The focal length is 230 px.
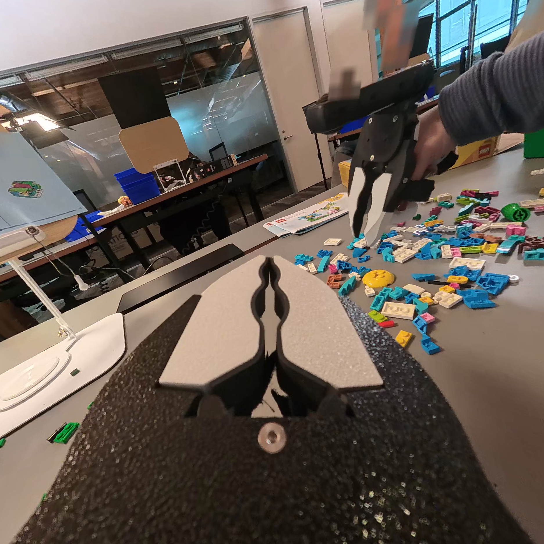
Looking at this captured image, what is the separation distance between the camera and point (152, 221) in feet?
4.95

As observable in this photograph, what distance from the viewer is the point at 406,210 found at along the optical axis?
0.29m

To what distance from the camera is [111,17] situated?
8.768ft

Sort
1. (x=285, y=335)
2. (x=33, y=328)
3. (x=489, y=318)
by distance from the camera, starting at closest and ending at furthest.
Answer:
(x=285, y=335)
(x=489, y=318)
(x=33, y=328)

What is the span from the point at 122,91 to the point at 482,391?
1666 mm

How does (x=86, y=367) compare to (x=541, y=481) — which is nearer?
(x=541, y=481)

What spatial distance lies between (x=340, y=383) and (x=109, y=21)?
4305 mm

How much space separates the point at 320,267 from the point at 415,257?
4.31 inches

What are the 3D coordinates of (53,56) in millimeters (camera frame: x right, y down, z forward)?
(-2396, -2358, 2570)

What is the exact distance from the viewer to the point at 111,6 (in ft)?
8.68

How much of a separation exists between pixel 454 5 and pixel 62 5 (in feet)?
19.69

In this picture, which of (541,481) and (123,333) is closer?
(541,481)

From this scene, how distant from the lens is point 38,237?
0.29 meters

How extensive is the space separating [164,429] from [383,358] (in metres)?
0.06

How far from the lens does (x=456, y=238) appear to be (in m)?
0.27

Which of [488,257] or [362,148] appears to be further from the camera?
[362,148]

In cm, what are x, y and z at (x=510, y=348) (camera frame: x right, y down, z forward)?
(15.5, 5.0, 15.4)

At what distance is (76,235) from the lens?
1.71 m

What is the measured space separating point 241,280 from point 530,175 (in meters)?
0.49

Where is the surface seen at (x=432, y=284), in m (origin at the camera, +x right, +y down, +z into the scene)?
(0.154, 0.012, 0.227)

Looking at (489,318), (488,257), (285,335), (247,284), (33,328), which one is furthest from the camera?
(33,328)

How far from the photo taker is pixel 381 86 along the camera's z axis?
223 millimetres

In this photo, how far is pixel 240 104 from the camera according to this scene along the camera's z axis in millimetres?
3552
